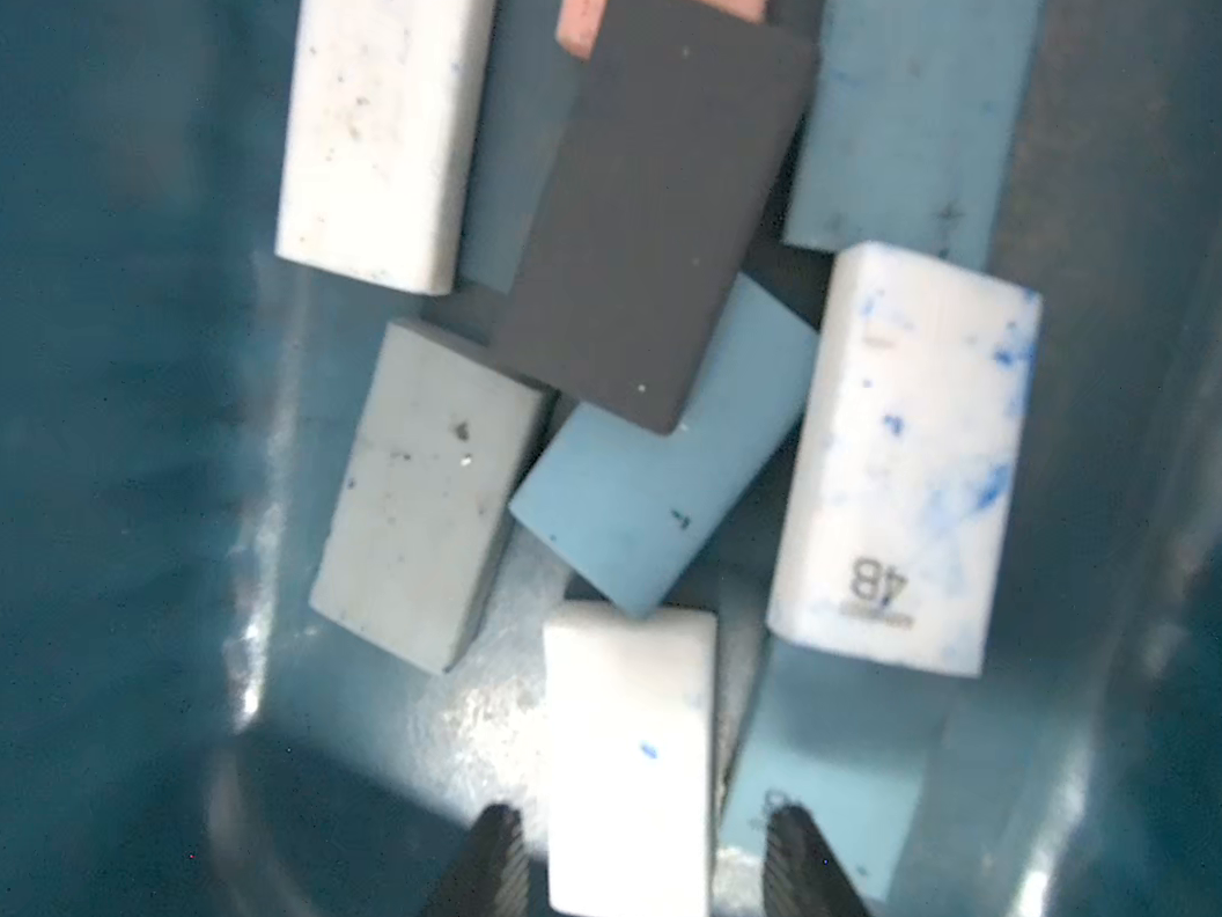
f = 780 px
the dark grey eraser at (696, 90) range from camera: 88 mm
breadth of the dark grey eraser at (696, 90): 24 mm
